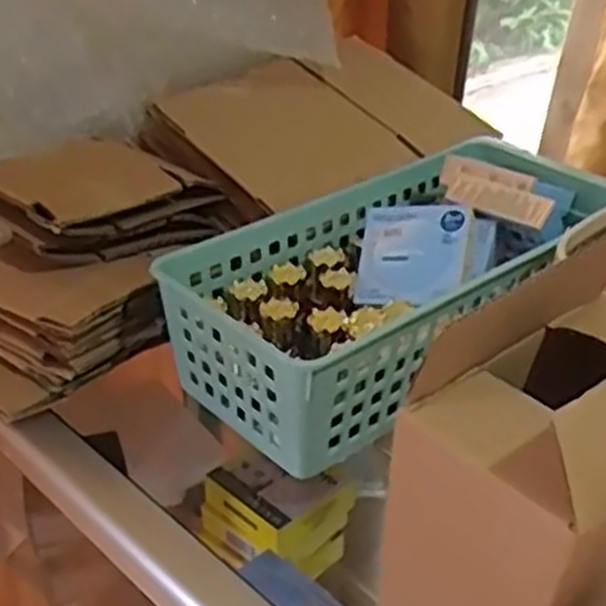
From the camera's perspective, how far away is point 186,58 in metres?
0.630

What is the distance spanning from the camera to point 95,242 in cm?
52.0

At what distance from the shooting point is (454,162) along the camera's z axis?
57.4cm

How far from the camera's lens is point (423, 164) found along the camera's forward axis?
1.992ft

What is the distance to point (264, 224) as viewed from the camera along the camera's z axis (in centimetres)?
52.9

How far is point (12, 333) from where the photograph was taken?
50.1 cm

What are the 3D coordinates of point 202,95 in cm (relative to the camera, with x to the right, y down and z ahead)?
(-7.2, -14.2, 63.5)

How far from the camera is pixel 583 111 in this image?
1121mm

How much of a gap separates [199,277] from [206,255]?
0.014 m

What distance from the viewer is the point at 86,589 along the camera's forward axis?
0.601 meters

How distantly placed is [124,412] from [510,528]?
586mm

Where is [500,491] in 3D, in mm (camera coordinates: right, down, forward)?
(71, 69, 303)

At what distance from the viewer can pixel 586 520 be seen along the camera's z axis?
267 mm

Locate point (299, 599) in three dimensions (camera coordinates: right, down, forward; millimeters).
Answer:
(-2, 193, 530)
